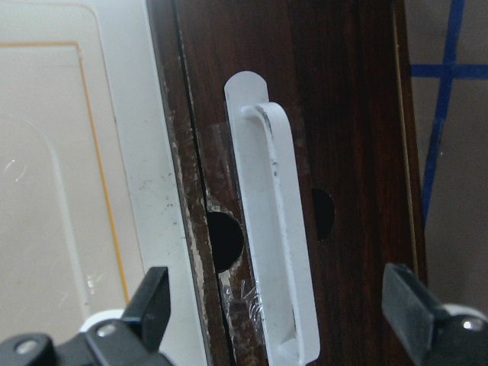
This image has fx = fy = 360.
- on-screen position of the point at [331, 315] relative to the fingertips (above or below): below
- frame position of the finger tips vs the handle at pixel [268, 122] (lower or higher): lower
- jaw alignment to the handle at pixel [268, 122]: left 0.3 cm / up 6.2 cm
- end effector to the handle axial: 4.9 cm
